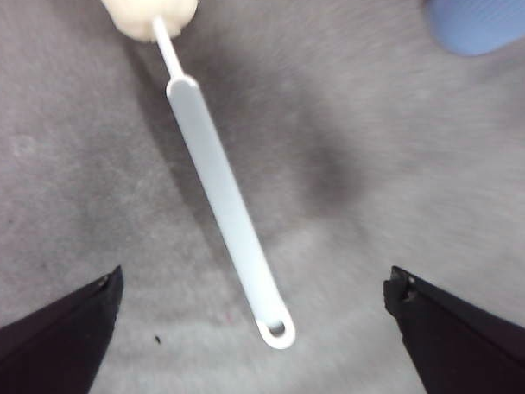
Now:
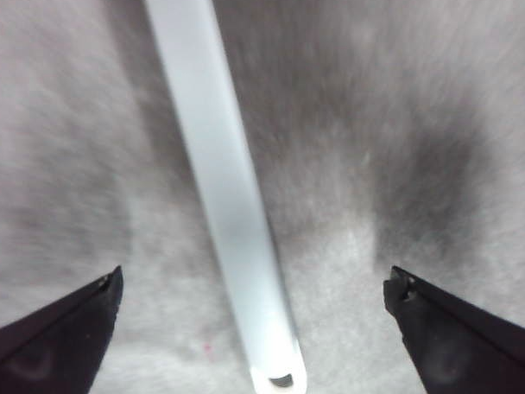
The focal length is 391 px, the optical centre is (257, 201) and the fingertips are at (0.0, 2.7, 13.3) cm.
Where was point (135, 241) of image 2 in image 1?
[175, 252]
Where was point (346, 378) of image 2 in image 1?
[319, 326]
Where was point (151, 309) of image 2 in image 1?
[190, 295]
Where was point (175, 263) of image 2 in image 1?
[202, 264]
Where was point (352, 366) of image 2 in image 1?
[321, 317]
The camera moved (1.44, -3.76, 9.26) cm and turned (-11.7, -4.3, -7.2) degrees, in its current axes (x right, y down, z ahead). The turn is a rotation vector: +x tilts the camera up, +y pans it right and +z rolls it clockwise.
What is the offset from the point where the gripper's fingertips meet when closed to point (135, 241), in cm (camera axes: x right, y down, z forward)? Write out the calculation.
Match in image 1: (175, 252)
Lens distortion: small
Corrected for the turn = (175, 252) rotated by (11.7, 4.3, 7.2) degrees = (205, 163)
Shift in y = 163 - 241 = -78 px
Pixels from centre = 163 - 201 = -38 px
Depth = (focal length * move down - pixels from centre * move ahead) / shift = (391 * (-3.76) - (-38) * 9.26) / (-78) = (-1470.16 - (-351.88)) / (-78) = -1118.28 / (-78) = 14.3 cm
Right of the camera = (x - centre x) * depth / focal length = (135 - 257) * 14.3 / 391 = -4.5 cm
Down from the camera = (y - centre y) * depth / focal length = (241 - 201) * 14.3 / 391 = 1.5 cm
From the fingertips = (right, down, depth) - fingertips = (-4.5, 1.5, 14.3) - (0.0, 2.7, 13.3) = (-4.5, -1.2, 1.0) cm
Is that point where the fingertips would close? maybe
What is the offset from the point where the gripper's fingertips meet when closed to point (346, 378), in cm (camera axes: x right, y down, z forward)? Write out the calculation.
Match in image 1: (319, 326)
Lens distortion: small
Corrected for the turn = (319, 326) rotated by (11.7, 4.3, 7.2) degrees = (335, 252)
Shift in y = 252 - 378 = -126 px
Pixels from centre = 252 - 201 = 51 px
Depth = (focal length * move down - pixels from centre * move ahead) / shift = (391 * (-3.76) - 51 * 9.26) / (-126) = (-1470.16 - 472.26) / (-126) = -1942.42 / (-126) = 15.4 cm
Right of the camera = (x - centre x) * depth / focal length = (346 - 257) * 15.4 / 391 = 3.5 cm
Down from the camera = (y - centre y) * depth / focal length = (378 - 201) * 15.4 / 391 = 7.0 cm
From the fingertips = (right, down, depth) - fingertips = (3.5, 7.0, 15.4) - (0.0, 2.7, 13.3) = (3.5, 4.3, 2.1) cm
Is that point where the fingertips would close? no
